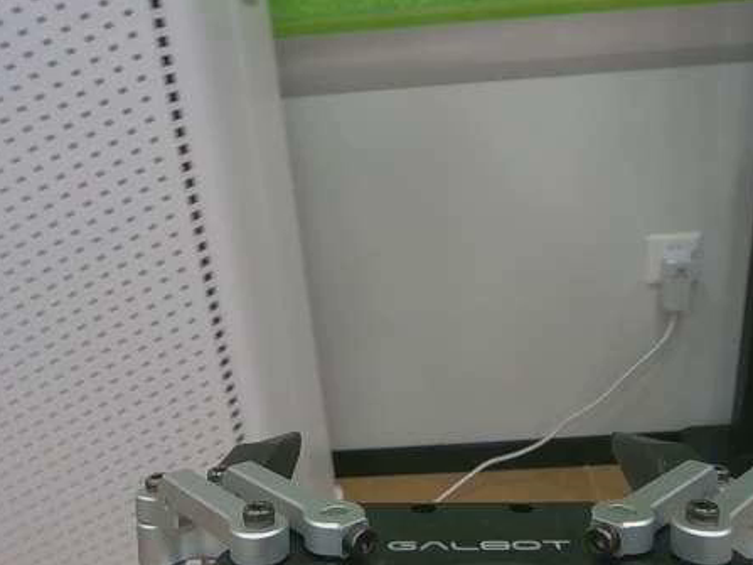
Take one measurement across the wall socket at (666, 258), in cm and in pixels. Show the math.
Physical span ≈ 8.1 cm
Endpoints: (647, 258), (699, 258)
Span in the image = 699 - 647 = 52 px
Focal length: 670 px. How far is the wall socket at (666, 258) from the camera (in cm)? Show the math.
Depth = focal length × physical span / span in the image = 670 × 8.1 / 52 = 104.4 cm
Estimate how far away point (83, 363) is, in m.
0.60
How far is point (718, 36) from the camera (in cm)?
95.1
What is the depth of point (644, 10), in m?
0.94
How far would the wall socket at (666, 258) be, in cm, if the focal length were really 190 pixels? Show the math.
Depth = focal length × physical span / span in the image = 190 × 8.1 / 52 = 29.6 cm
